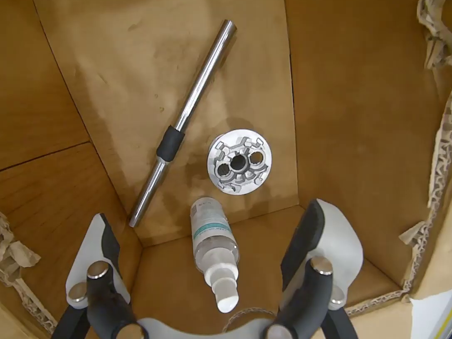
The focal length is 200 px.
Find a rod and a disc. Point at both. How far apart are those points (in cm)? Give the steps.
Rod: at (194, 98), depth: about 20.4 cm
Disc: at (239, 166), depth: about 20.5 cm
Offset across the image: about 8.3 cm
Depth offset = 20.5 - 20.4 = 0.1 cm
Straight-line distance = sqrt(offset across the image^2 + depth offset^2) = sqrt(8.3^2 + 0.1^2) = 8.3 cm
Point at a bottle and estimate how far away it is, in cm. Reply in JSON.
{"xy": [214, 241], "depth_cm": 18.8}
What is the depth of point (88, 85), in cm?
19.4
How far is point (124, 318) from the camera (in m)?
0.07
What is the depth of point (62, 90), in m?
0.19
